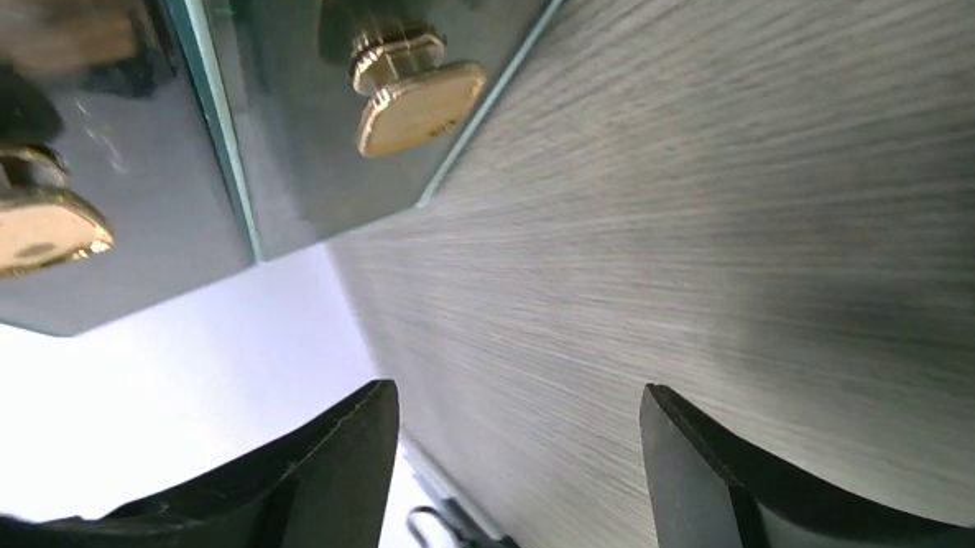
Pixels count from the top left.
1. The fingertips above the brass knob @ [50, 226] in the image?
No
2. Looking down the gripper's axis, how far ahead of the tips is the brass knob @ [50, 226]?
6 mm
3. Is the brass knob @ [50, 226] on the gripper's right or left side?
Left
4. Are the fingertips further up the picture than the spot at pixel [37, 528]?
Yes
